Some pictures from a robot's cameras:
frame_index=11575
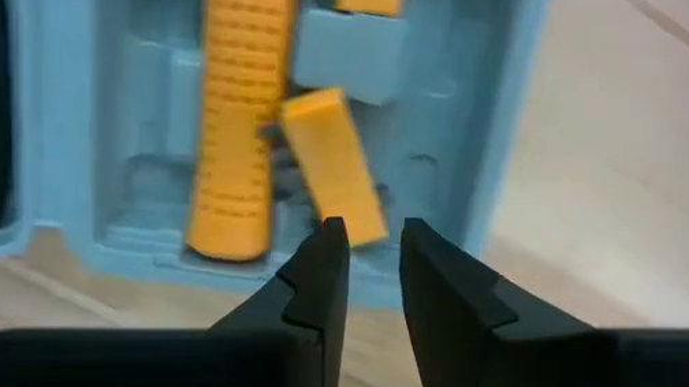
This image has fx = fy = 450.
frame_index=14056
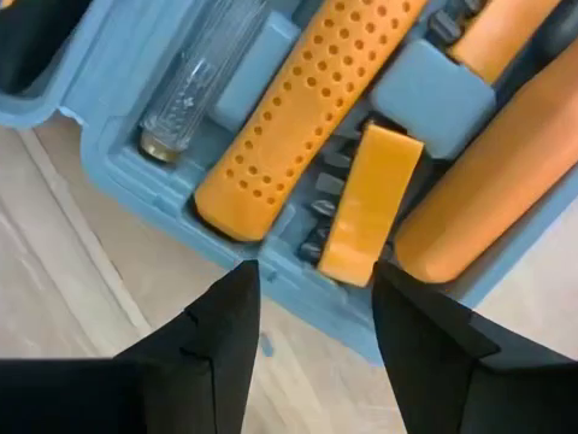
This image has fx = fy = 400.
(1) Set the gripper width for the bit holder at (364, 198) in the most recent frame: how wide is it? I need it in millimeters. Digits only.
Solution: 17
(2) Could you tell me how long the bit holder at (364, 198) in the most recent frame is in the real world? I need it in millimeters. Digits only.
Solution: 47
